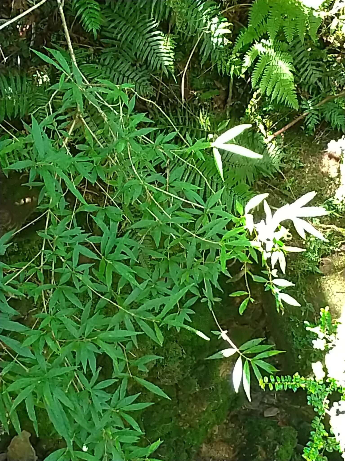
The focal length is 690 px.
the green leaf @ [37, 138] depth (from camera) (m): 1.36
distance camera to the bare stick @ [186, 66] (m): 1.95
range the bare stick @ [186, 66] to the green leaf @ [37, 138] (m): 0.72
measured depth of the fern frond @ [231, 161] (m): 1.98
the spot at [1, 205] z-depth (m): 1.97
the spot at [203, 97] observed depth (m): 2.03
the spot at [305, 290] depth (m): 2.09
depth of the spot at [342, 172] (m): 2.09
